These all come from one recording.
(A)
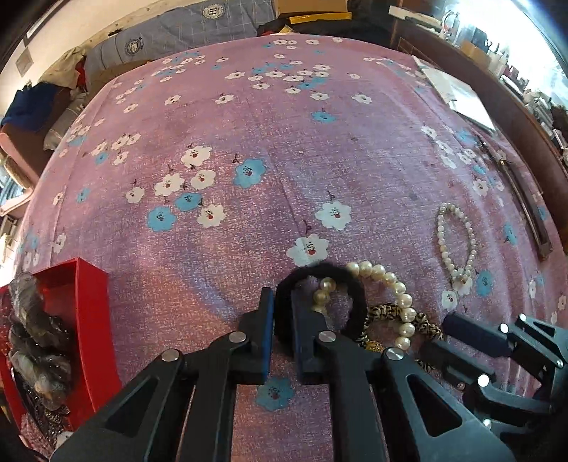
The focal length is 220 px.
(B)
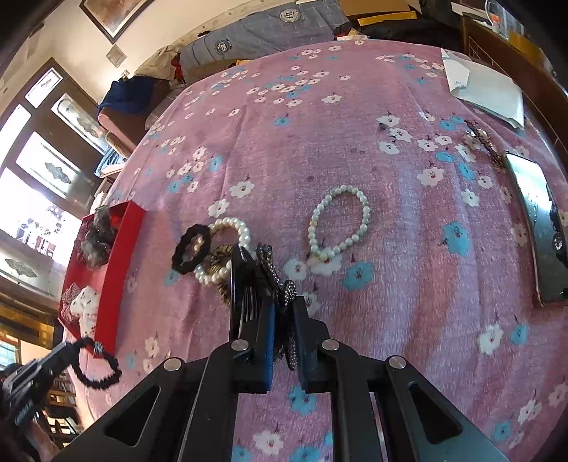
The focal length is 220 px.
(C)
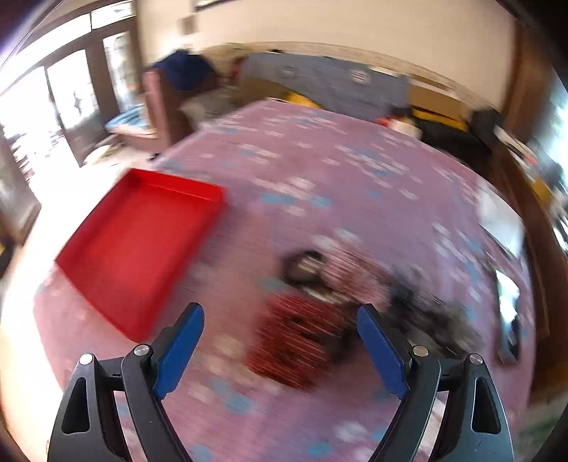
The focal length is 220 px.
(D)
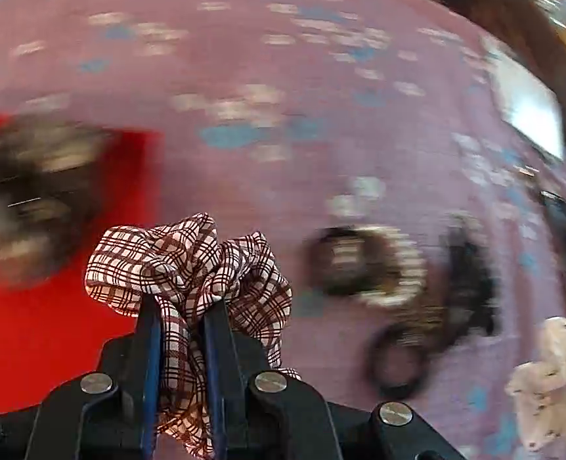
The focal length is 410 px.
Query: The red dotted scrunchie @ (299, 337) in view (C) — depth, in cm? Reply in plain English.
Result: The estimated depth of the red dotted scrunchie @ (299, 337) in view (C) from the camera is 17.9 cm.
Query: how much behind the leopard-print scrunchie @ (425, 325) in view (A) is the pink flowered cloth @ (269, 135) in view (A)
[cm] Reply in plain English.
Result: From the camera, the pink flowered cloth @ (269, 135) in view (A) is more distant than the leopard-print scrunchie @ (425, 325) in view (A) by 6.9 cm.
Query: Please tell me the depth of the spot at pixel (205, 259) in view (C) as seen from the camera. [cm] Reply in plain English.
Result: The camera is separated from the spot at pixel (205, 259) in view (C) by 27.1 cm.
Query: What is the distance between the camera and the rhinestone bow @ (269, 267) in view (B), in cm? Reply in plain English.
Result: The distance between the lens and the rhinestone bow @ (269, 267) in view (B) is 13.2 cm.
